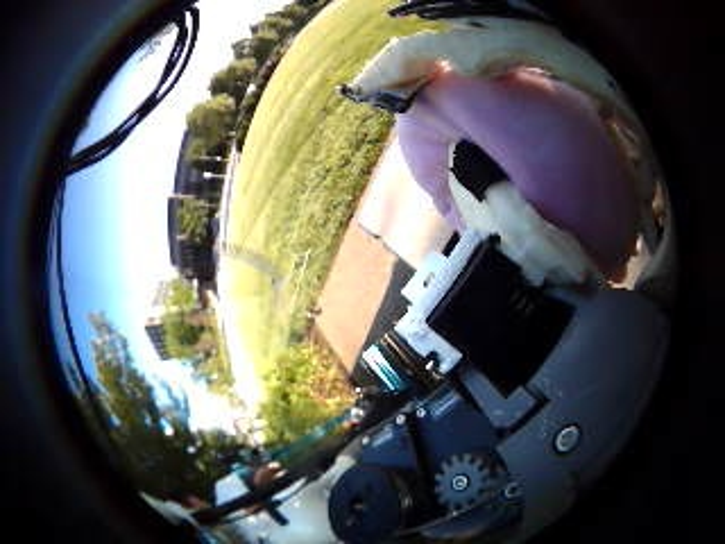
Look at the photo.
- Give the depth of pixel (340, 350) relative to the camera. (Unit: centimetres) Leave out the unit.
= 179.8
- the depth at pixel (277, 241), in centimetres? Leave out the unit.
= 287.4
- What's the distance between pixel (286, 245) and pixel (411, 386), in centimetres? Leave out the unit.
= 262.0
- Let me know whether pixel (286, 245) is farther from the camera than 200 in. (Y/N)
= N
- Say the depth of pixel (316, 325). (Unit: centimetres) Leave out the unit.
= 213.6
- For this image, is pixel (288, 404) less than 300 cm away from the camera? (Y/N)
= Y
